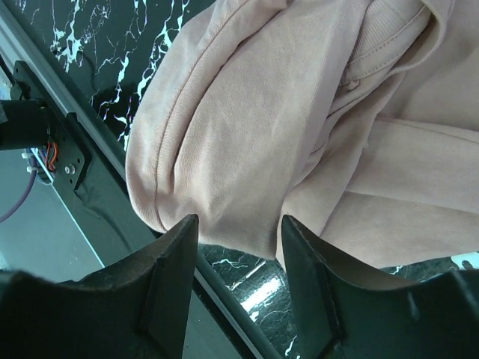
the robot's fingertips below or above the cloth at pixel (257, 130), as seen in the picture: Below.
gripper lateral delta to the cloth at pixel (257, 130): Right by 0.010 m.
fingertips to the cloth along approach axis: 0.038 m.
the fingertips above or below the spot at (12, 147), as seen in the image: Below.
